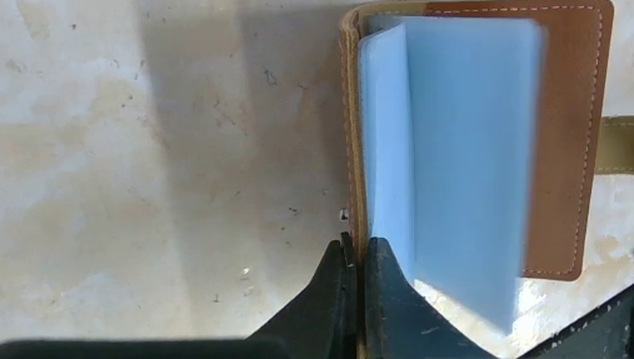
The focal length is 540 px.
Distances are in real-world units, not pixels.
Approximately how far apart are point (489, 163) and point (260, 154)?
0.239ft

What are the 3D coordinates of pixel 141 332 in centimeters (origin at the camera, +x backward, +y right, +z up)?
(-17.4, -5.5, -4.8)

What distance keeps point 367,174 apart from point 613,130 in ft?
0.330

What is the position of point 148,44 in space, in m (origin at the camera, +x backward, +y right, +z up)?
(-0.152, -0.046, 0.037)

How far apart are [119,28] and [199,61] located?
0.91 inches

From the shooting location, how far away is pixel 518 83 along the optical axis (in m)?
0.140

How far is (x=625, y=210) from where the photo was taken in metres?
0.313

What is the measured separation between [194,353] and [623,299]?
0.378 meters

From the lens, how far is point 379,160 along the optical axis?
13.5cm

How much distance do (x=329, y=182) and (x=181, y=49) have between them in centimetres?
6.9

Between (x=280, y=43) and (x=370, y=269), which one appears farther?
(x=280, y=43)

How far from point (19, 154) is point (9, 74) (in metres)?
0.020

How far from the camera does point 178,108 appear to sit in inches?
6.34

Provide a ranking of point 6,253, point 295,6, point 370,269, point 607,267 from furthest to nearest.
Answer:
point 607,267
point 295,6
point 6,253
point 370,269

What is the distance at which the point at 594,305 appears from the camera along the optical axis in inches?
12.76

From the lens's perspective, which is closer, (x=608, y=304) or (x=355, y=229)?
(x=355, y=229)

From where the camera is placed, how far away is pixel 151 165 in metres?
0.162

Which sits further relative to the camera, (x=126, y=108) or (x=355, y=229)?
(x=126, y=108)

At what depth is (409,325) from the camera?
0.084m

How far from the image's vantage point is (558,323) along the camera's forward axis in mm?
306

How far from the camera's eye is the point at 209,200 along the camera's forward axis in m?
0.174

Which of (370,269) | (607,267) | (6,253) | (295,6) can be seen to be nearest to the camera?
(370,269)

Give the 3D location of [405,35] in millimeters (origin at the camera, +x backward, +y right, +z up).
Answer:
(-144, 24, 39)
